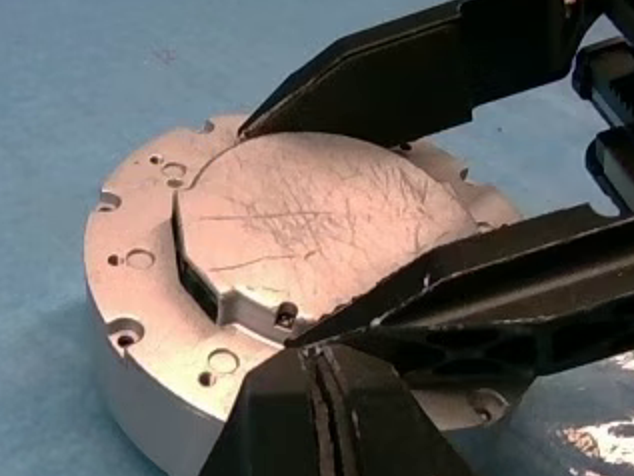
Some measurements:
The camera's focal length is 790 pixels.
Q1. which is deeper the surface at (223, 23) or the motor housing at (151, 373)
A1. the surface at (223, 23)

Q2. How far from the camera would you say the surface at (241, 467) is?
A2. 7.1 centimetres

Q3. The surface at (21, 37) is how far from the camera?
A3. 29.1 centimetres

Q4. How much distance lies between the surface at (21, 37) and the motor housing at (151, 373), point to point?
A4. 21.1 centimetres

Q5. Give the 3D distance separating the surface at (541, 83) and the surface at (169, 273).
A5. 9.1 centimetres

